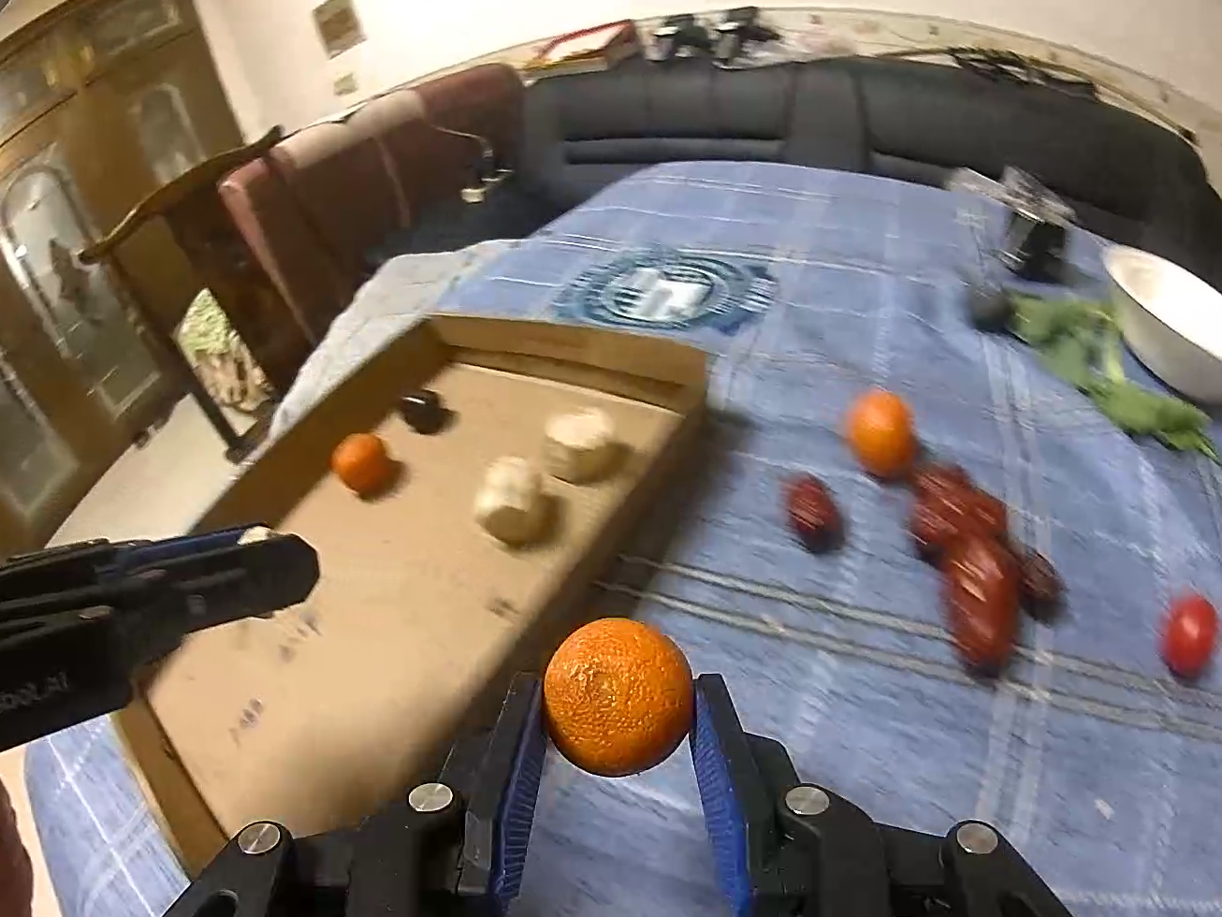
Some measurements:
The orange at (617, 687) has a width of 2.9 centimetres.
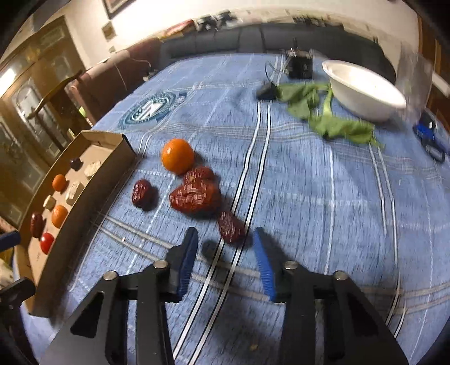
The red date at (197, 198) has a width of 2.6 centimetres.
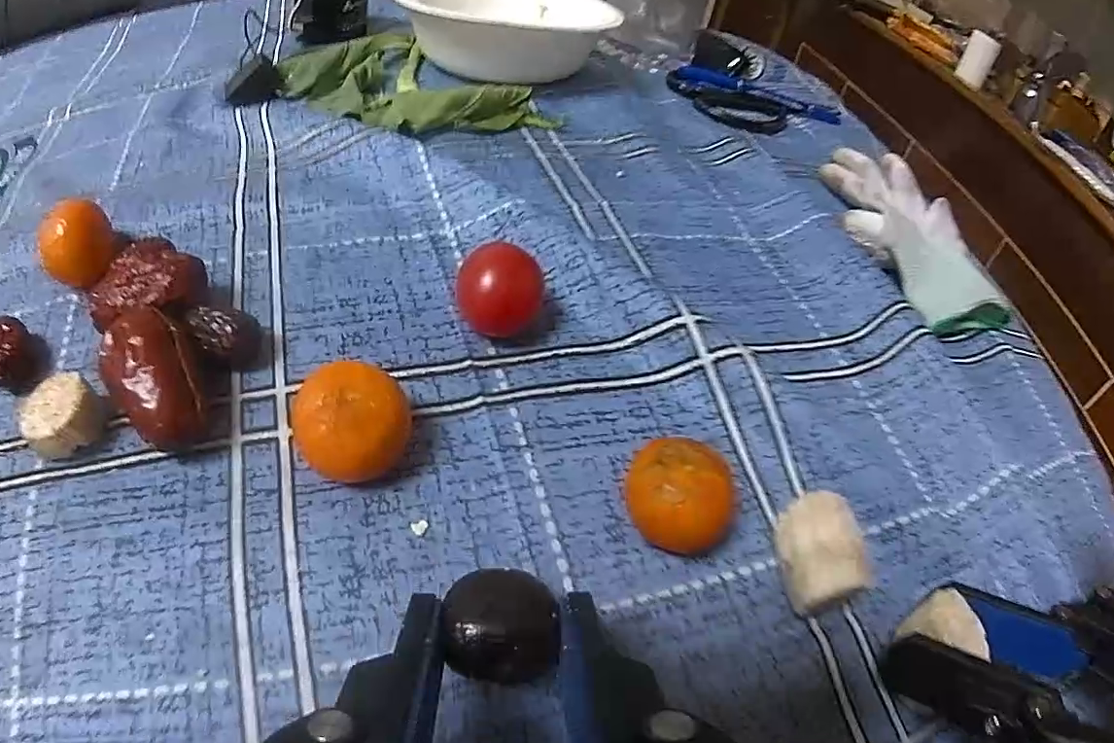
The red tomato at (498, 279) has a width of 2.7 centimetres.
